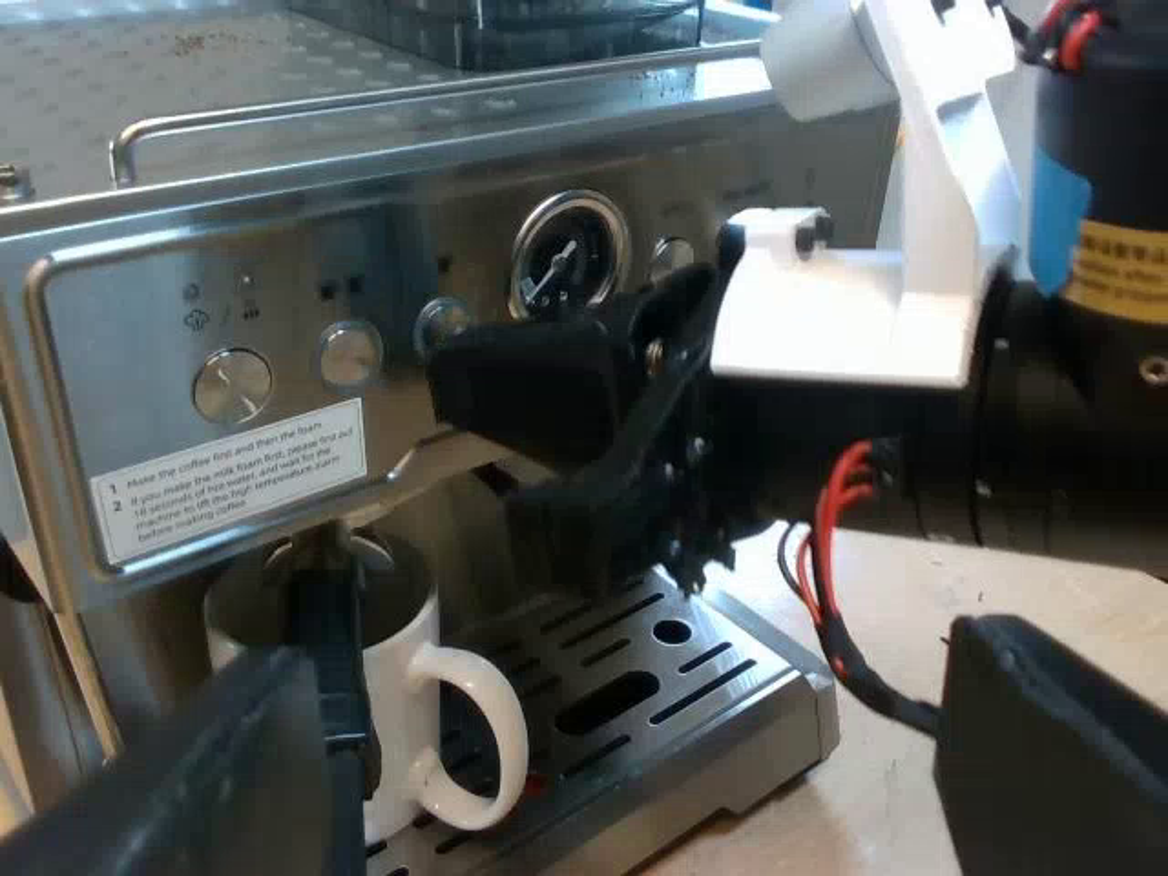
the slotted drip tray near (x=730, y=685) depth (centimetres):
49.8
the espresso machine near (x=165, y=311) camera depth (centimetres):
24.5
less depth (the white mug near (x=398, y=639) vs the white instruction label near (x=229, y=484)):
white instruction label
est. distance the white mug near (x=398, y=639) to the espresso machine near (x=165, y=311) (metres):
0.162
